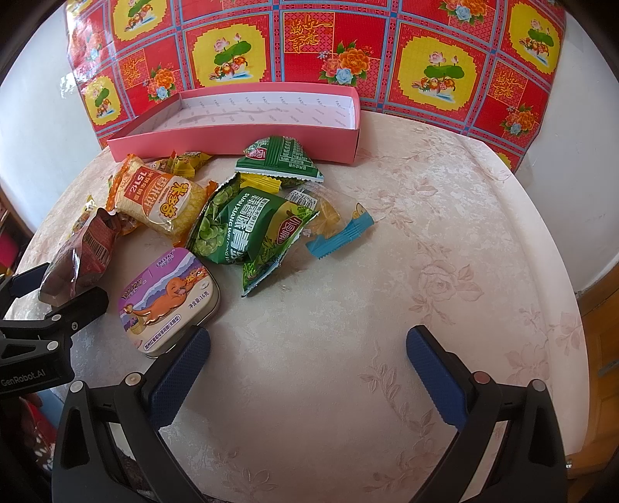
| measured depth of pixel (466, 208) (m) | 0.165 |
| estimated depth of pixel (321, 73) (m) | 0.248 |
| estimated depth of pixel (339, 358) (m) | 0.106 |
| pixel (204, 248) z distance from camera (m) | 0.120 |
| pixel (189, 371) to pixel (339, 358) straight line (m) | 0.068 |
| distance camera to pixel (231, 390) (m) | 0.095 |
